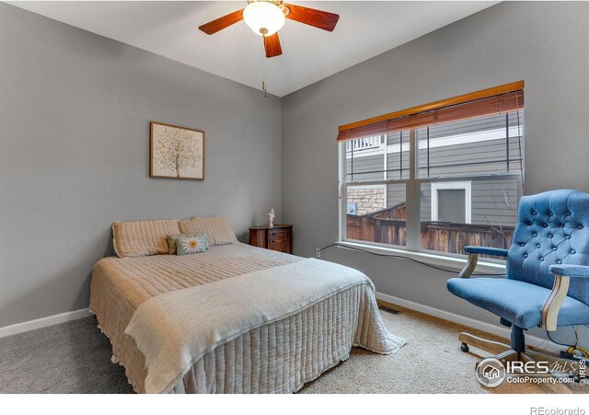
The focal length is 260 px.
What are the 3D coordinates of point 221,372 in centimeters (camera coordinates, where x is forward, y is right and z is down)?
(120, -34, 76)

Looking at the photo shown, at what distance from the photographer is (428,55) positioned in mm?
2518

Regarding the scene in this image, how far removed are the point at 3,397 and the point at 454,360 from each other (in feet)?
8.43

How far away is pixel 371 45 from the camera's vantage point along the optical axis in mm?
2693

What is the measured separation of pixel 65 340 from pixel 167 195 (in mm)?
1543

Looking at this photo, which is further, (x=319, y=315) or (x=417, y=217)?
(x=417, y=217)

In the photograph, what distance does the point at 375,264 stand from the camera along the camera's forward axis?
9.67 ft

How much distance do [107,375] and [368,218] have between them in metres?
2.76

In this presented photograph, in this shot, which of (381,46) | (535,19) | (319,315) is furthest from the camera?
(381,46)

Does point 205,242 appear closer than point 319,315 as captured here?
No

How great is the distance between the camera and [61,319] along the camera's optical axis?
7.79 feet

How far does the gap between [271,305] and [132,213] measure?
2160 millimetres

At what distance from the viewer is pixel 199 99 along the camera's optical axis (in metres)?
3.20

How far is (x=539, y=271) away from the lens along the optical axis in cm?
170

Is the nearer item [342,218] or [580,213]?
[580,213]

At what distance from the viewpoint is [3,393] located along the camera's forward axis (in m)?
1.48

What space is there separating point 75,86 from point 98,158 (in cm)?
67

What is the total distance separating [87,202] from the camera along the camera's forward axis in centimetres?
250

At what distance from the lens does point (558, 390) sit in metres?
1.40

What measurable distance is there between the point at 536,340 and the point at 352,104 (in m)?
2.77

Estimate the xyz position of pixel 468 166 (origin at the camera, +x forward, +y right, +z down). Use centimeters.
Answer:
(242, 162, -38)

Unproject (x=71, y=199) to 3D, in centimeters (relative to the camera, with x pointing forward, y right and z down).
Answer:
(242, -207, -8)

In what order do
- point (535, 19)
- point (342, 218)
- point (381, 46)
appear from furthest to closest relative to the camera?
point (342, 218), point (381, 46), point (535, 19)
